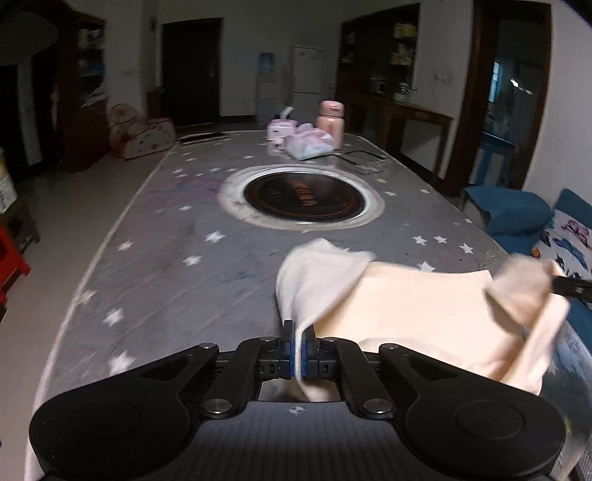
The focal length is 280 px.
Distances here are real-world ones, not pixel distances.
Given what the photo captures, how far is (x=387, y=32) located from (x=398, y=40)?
0.31 m

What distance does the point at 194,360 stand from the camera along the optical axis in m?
0.08

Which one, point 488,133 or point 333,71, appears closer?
point 488,133

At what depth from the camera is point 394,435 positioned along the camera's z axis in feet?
0.16

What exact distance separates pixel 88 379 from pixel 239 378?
0.23m

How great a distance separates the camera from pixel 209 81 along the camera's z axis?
378.1 cm

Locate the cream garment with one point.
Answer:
(425, 315)

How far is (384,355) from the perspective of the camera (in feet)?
0.29

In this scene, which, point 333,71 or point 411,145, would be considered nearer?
point 411,145

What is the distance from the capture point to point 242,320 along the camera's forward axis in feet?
0.88

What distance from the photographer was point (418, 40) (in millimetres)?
2066

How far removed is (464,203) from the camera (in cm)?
117.6

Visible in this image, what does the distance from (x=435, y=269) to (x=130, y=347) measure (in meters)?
0.39

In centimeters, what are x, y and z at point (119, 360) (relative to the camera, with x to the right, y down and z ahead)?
(-17.1, 9.6, 20.9)

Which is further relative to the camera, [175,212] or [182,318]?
[175,212]

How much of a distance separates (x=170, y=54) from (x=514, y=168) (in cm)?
541.4

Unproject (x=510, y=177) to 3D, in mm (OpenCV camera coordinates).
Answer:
(2672, -1032, 2604)

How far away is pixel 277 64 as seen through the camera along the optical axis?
149.28 inches
